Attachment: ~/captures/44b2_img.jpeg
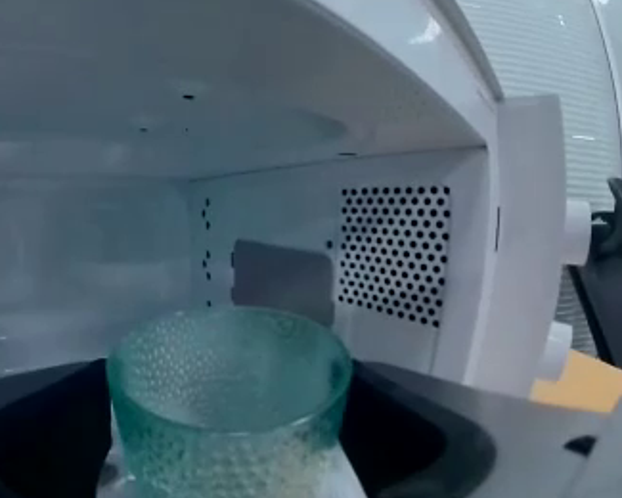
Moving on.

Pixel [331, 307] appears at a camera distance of 17.6 centimeters.
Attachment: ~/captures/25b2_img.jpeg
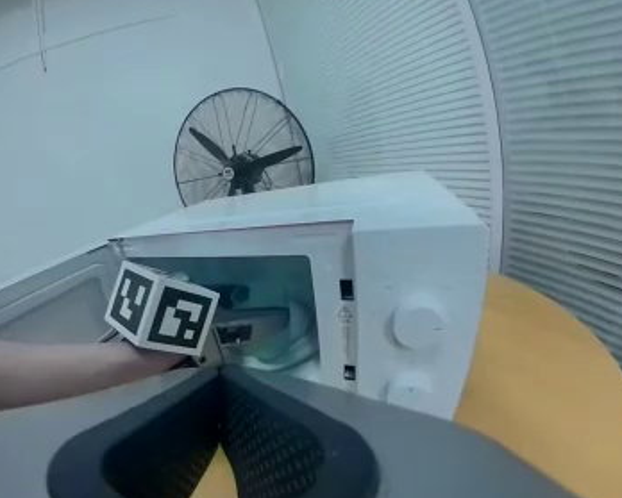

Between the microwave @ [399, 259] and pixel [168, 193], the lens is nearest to the microwave @ [399, 259].
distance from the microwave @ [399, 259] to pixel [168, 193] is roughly 151.4 centimeters
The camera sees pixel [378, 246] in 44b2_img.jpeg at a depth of 15.3 centimeters.
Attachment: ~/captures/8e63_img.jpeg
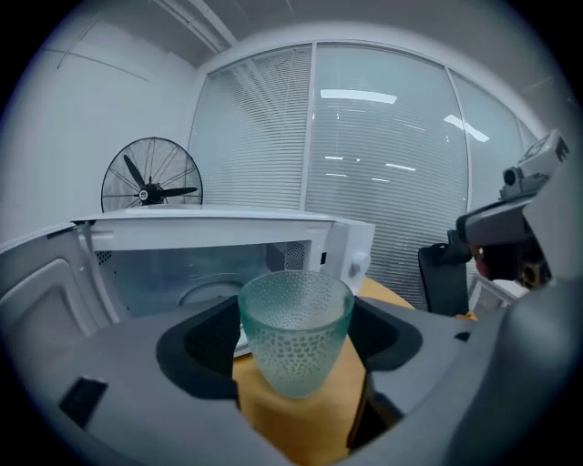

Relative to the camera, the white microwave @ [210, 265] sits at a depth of 36.3 centimeters.
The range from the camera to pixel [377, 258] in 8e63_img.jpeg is 72.1 centimeters.
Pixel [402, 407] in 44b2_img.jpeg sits 7.5 centimeters from the camera.
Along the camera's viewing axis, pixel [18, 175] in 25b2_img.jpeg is 92.8 centimeters out.
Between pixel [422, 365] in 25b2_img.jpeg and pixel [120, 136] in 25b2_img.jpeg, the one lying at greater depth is pixel [120, 136] in 25b2_img.jpeg.
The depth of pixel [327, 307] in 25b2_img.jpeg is 27.4 centimeters.
